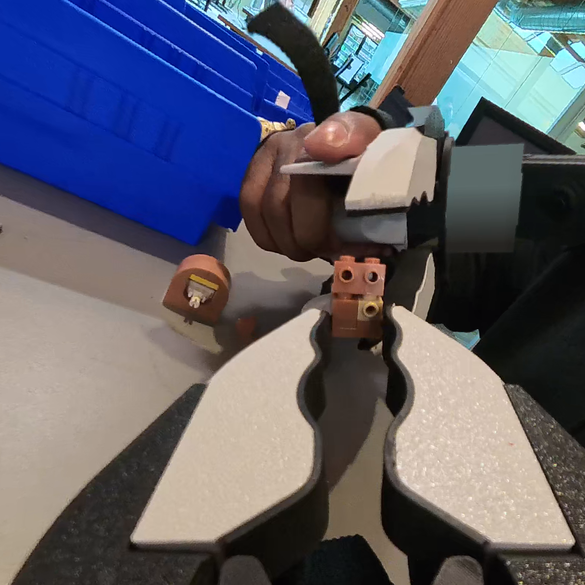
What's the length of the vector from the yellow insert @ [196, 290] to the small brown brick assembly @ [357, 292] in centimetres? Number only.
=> 14.6
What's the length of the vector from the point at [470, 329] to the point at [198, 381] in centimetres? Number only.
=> 33.4
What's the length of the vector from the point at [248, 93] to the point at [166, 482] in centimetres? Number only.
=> 44.1
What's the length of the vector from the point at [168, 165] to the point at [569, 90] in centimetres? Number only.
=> 464.6
